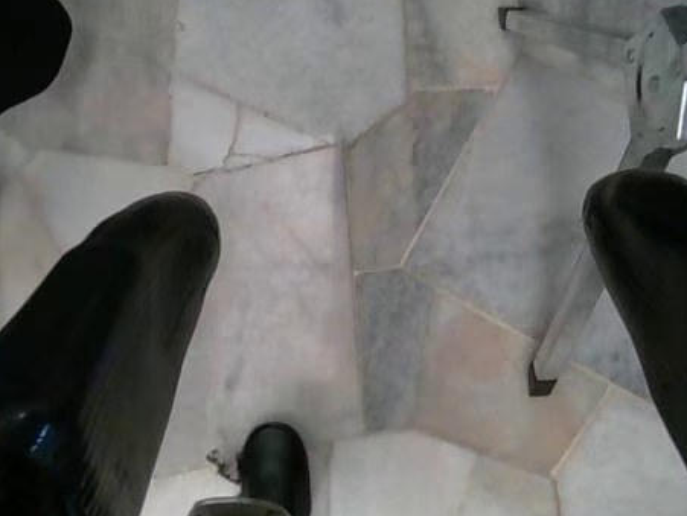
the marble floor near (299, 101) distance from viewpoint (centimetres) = 70.4
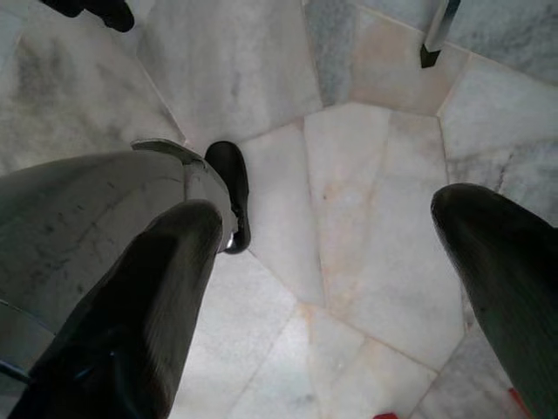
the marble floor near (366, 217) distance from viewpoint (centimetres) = 62.5
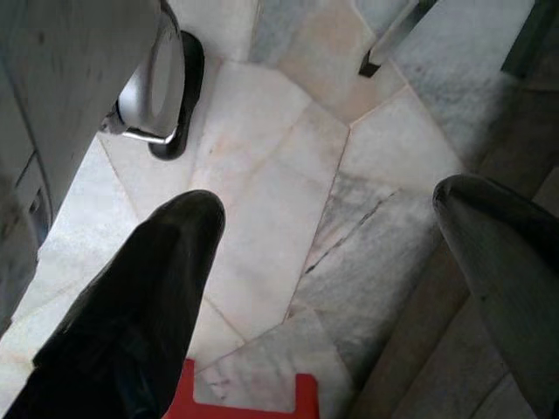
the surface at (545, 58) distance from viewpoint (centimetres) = 49.8
